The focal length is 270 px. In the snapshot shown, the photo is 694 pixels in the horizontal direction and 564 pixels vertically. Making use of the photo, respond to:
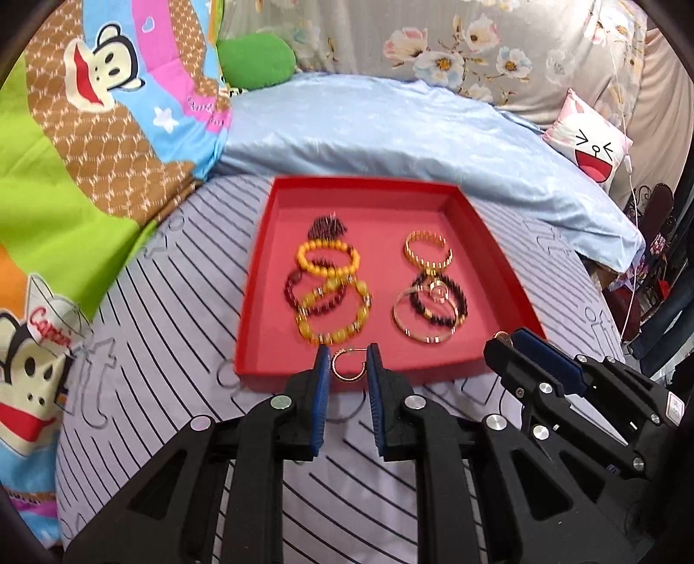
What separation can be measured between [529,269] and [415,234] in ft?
0.559

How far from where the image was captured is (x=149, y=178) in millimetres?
307

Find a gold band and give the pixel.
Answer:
[428,254]

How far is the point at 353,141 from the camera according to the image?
422mm

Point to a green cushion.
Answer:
[256,59]

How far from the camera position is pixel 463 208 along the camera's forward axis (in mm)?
310

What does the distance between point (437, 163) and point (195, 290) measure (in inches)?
16.43

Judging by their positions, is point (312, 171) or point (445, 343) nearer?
point (445, 343)

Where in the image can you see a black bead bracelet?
(440, 302)

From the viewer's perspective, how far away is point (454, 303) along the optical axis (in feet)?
0.821

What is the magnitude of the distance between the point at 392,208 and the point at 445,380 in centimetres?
23.4

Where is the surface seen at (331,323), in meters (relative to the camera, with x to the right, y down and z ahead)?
(-0.014, 0.037, 0.232)

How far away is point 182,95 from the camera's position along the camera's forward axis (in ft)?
1.230

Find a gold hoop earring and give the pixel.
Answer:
(347, 379)

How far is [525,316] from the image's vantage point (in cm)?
20.2

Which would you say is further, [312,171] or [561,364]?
[312,171]

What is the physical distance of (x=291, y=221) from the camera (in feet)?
1.040

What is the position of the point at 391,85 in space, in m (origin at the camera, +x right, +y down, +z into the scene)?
(0.173, -0.769, 0.830)

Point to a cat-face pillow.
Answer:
[590,143]

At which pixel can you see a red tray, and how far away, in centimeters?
(260, 278), 23.5 centimeters

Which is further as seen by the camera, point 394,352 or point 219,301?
point 219,301

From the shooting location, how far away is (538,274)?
0.969 feet

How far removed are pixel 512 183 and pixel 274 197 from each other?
0.438 metres
